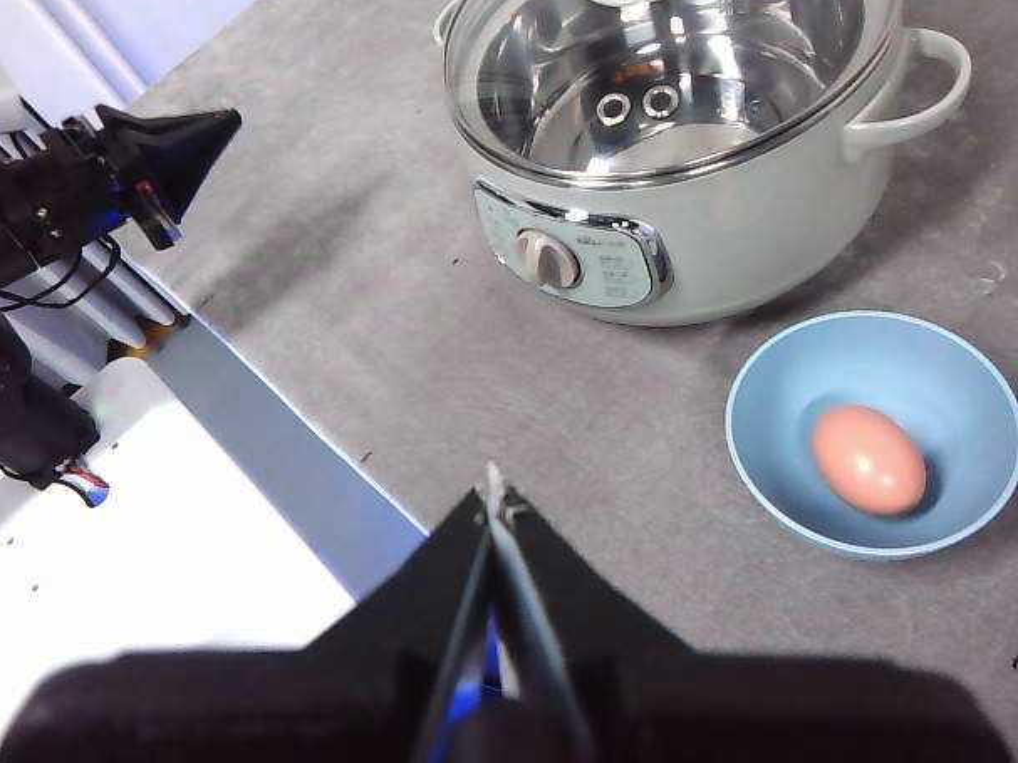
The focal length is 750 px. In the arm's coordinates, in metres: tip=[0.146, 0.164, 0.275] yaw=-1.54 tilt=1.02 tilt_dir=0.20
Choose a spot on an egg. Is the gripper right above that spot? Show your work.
Egg: pixel (867, 456)
Going straight down, the gripper lands at: (645, 755)
Offset right in the image ≈ 0.120 m
Offset up in the image ≈ 0.115 m
Image right, in the arm's axes = (cos(yaw), sin(yaw)) = (cos(-1.54), sin(-1.54)) = (0.031, -1.000)
Image up, in the arm's axes = (-sin(yaw), cos(yaw)) = (1.000, 0.031)
Move = offset right · image right + offset up · image up = 0.120 · (0.031, -1.000) + 0.115 · (1.000, 0.031) = (0.119, -0.116) m
New position = tip + move = (0.146, 0.164) + (0.119, -0.116) = (0.265, 0.048) m
Distance to move = √(0.119² + (-0.116)²) = 0.166 m
Lined up (within 0.02 m)? 0.166 ≥ 0.02, so no
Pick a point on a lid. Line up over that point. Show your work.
Lid: pixel (572, 88)
Going straight down, the gripper lands at: (645, 755)
Offset right in the image ≈ 0.003 m
Offset up in the image ≈ 0.365 m
Image right, in the arm's axes = (cos(yaw), sin(yaw)) = (cos(-1.54), sin(-1.54)) = (0.031, -1.000)
Image up, in the arm's axes = (-sin(yaw), cos(yaw)) = (1.000, 0.031)
Move = offset right · image right + offset up · image up = 0.003 · (0.031, -1.000) + 0.365 · (1.000, 0.031) = (0.365, 0.008) m
New position = tip + move = (0.146, 0.164) + (0.365, 0.008) = (0.511, 0.172) m
Distance to move = √(0.365² + 0.008²) = 0.365 m
Lined up before moving (within 0.02 m)? 0.365 ≥ 0.02, so no
